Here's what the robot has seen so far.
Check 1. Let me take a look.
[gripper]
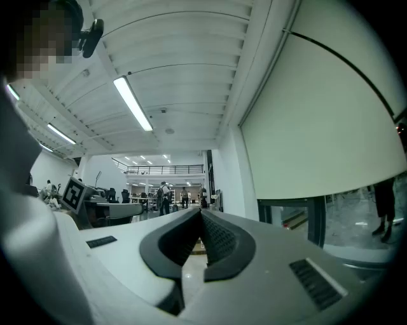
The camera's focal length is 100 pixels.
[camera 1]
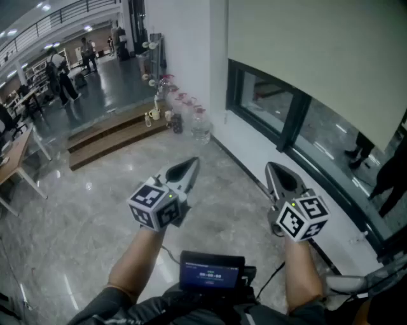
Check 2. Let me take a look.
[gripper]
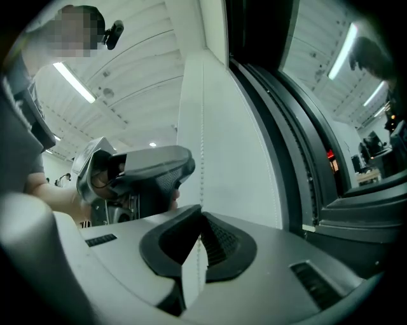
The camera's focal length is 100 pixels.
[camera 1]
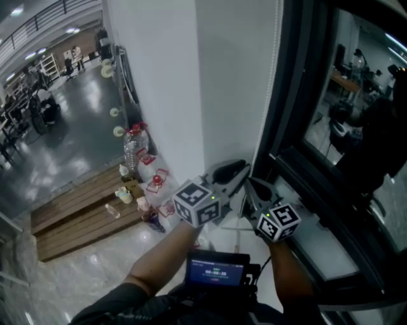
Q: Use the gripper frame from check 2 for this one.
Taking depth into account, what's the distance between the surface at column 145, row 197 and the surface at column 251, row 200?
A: about 0.7 feet
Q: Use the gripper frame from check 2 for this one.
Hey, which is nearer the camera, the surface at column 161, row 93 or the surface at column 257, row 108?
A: the surface at column 257, row 108
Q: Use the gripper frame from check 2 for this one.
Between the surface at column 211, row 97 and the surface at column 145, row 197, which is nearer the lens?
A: the surface at column 145, row 197
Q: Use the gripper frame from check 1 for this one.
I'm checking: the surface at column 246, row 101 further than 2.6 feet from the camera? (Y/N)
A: Y
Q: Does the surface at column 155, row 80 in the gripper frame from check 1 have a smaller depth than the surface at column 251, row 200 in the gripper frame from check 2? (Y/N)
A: N
